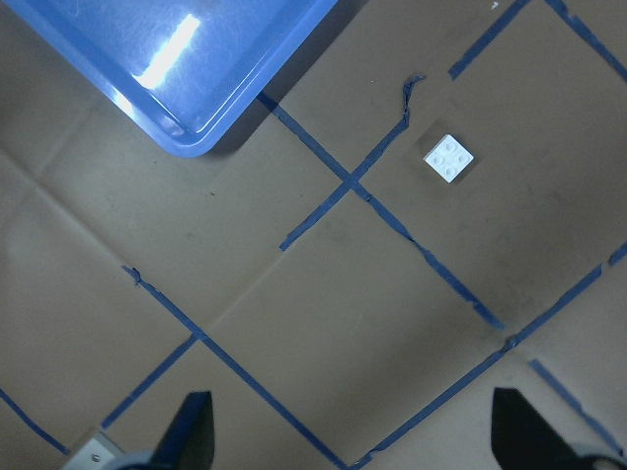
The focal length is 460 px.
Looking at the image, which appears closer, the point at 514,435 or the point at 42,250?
the point at 514,435

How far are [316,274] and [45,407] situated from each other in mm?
381

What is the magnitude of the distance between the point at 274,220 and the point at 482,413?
0.305 m

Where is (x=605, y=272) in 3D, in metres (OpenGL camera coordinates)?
(0.286, -0.036, -0.447)

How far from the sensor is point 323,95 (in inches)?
17.47

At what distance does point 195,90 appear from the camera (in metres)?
0.457

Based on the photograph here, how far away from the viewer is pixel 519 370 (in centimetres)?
47.9

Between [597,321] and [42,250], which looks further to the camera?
[42,250]

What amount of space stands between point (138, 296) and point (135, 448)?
198 millimetres

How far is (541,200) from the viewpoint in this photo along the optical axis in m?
0.440

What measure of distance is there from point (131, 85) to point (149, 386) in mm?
337

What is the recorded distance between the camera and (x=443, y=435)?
1.660 feet

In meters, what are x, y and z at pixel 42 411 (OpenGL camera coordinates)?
(-0.333, -0.217, -0.564)

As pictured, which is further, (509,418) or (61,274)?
(61,274)

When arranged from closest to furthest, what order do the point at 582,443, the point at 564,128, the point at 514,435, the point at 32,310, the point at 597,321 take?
1. the point at 514,435
2. the point at 564,128
3. the point at 597,321
4. the point at 582,443
5. the point at 32,310

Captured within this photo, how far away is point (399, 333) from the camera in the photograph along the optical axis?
1.596ft

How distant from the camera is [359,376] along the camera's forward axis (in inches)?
19.79

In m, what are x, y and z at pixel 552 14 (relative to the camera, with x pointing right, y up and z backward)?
(0.212, 0.196, -0.405)

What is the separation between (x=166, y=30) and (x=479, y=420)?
51.7 centimetres

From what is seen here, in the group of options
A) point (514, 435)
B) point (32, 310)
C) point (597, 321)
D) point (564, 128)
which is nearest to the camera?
point (514, 435)

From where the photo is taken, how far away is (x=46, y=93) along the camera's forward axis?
479mm

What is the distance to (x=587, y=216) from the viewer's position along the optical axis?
1.436 ft

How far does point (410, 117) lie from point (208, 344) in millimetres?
325
